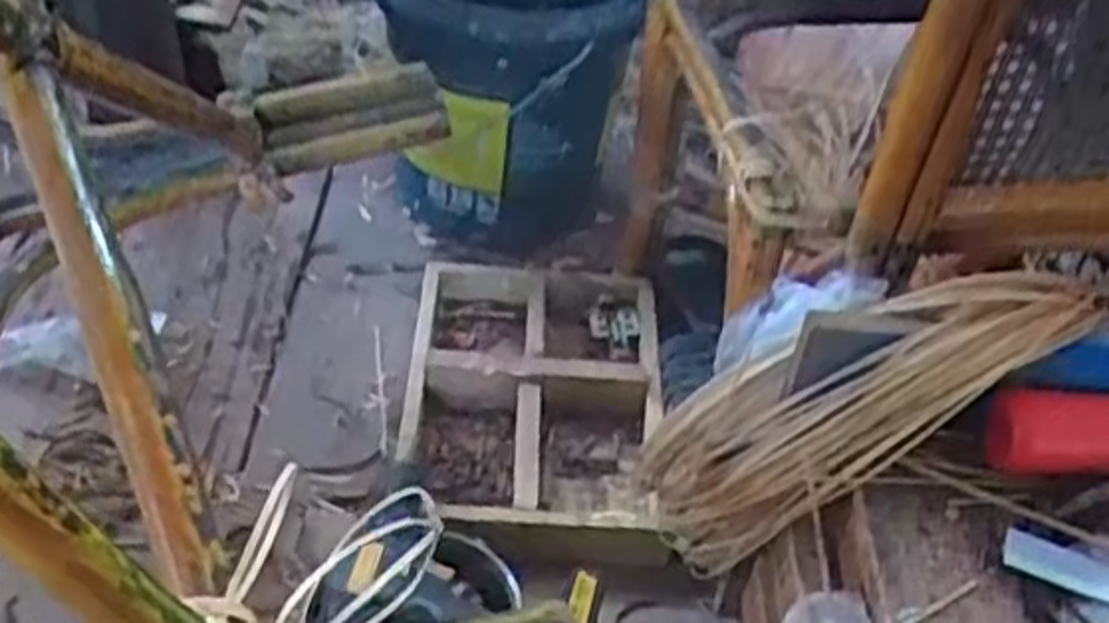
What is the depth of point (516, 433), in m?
1.123
